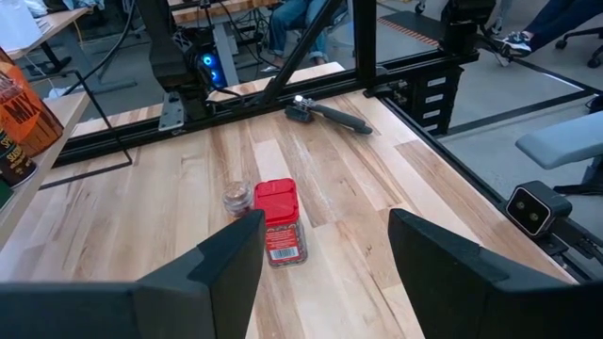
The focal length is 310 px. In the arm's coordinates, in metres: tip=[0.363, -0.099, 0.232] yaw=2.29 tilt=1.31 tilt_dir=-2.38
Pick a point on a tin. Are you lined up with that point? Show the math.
Tin: pixel (281, 221)
Going straight down, the gripper lands: below the picture
Gap right in the picture ≈ -0.054 m
Gap up in the picture ≈ 0.146 m
Picture right, in the arm's axes = (cos(yaw), sin(yaw)) = (cos(2.29), sin(2.29)) = (-0.659, 0.752)
Picture up, in the arm's axes = (-sin(yaw), cos(yaw)) = (-0.752, -0.659)
Move = gap right × picture right + gap up × picture up = -0.054 × (-0.659, 0.752) + 0.146 × (-0.752, -0.659) = (-0.074, -0.137) m
New position = tip + move = (0.363, -0.099) + (-0.074, -0.137) = (0.289, -0.236) m
Distance to move = √((-0.074)² + (-0.137)²) = 0.156 m
Lined up (within 0.02 m)? 0.156 ≥ 0.02, so no
